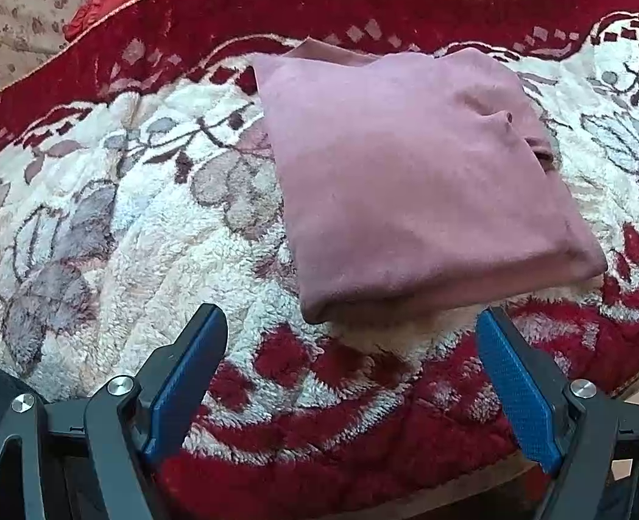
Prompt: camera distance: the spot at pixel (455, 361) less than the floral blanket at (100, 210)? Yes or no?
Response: yes

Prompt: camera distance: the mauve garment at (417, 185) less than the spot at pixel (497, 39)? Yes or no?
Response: yes

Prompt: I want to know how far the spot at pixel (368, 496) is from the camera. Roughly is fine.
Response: around 18 cm

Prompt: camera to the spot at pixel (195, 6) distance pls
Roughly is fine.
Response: around 32 cm

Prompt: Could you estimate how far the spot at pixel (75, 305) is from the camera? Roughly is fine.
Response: around 20 cm

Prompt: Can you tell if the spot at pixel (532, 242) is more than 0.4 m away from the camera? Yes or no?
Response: no

